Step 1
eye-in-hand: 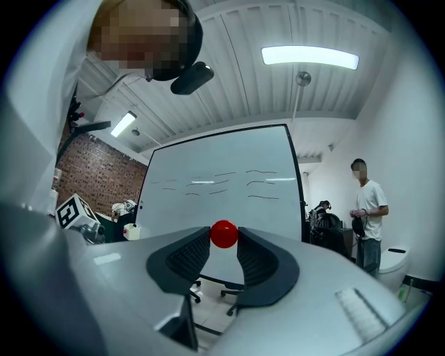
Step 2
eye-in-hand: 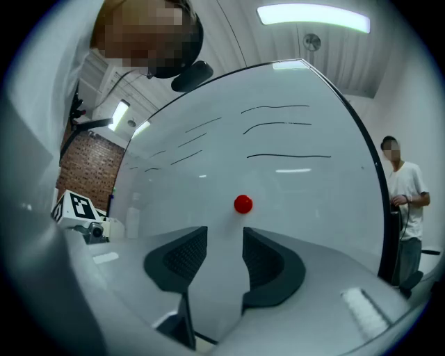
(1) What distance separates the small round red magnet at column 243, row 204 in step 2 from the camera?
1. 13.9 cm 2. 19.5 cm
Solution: 1. 13.9 cm
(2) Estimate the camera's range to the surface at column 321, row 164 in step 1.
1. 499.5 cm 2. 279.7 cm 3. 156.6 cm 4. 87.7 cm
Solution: 2. 279.7 cm
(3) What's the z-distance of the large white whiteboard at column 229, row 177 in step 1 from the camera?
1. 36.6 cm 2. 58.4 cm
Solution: 2. 58.4 cm
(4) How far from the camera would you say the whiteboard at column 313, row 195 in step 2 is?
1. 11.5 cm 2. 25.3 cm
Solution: 1. 11.5 cm
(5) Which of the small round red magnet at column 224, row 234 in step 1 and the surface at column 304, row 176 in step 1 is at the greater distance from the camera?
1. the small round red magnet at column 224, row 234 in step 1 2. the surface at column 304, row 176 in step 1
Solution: 2. the surface at column 304, row 176 in step 1
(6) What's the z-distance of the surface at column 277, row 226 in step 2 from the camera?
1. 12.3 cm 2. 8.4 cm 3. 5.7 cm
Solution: 1. 12.3 cm
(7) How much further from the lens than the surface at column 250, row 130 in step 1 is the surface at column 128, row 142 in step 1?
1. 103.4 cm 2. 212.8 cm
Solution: 2. 212.8 cm
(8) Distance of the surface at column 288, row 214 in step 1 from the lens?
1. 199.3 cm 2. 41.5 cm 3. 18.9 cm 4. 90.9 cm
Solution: 2. 41.5 cm
